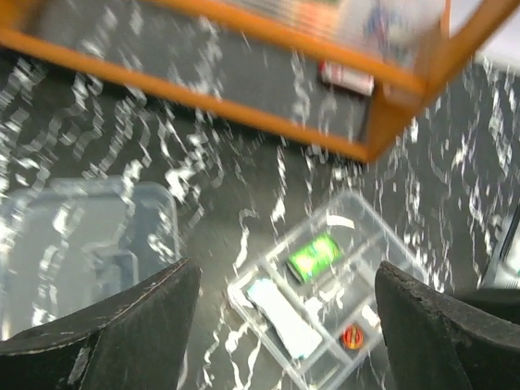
If pixel rows were numbered from the bottom of the photo upward, which of the white-blue strip at (x=283, y=318) or the flat lid at (x=81, y=241) would sit on a lower-numbered row?
The white-blue strip

Would the flat lid at (x=81, y=241) be in the half of this photo touching the neighbouring image if the neighbour went on the right?
No

If a strip of tape covers one side edge of the picture far enough to hide the white-blue strip at (x=283, y=318) but not the flat lid at (x=81, y=241), which edge is it on: right or left?
Right

After applying np.flipud to the image, which would appear higher, the white-blue strip at (x=283, y=318) or the flat lid at (x=81, y=241)?
The white-blue strip

